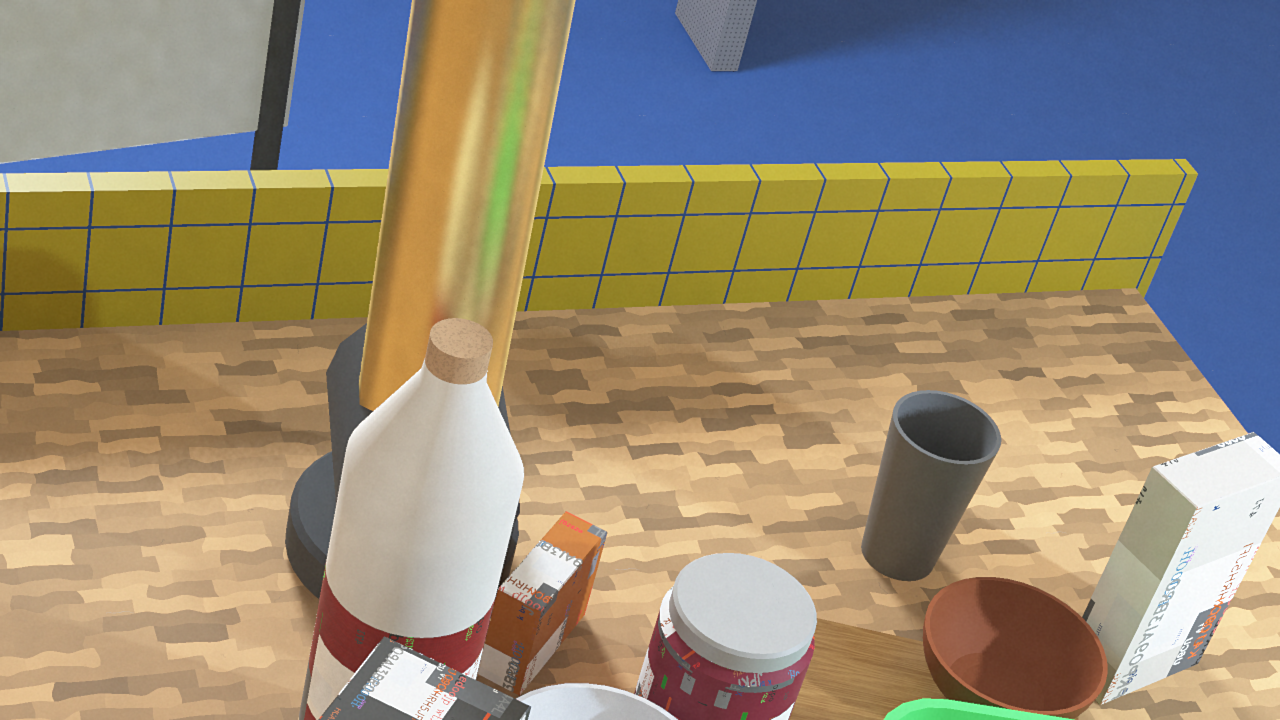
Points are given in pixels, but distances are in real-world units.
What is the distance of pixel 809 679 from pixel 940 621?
0.307 feet

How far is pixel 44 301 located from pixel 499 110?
0.46m

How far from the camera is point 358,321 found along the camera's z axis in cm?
156.1

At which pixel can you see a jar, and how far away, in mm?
[730,641], 1236 mm

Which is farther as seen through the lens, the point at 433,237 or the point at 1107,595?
the point at 1107,595

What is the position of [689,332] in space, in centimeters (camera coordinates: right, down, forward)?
(3.6, -2.0, 163.3)

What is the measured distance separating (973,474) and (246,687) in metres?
0.46

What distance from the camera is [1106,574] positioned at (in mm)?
1389

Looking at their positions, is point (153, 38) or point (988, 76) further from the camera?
point (988, 76)

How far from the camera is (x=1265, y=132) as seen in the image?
13.344 feet

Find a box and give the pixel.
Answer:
(1182, 560)

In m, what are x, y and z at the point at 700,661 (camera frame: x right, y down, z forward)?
(0.033, 0.166, 1.243)

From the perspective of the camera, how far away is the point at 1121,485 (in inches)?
63.01

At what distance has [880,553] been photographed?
1.46m

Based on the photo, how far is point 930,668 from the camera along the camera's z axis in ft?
4.48

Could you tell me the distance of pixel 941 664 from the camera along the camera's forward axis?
1.35m

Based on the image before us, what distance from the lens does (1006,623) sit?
142.8 centimetres

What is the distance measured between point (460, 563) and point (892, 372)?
0.62m

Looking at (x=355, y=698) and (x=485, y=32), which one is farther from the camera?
(x=485, y=32)
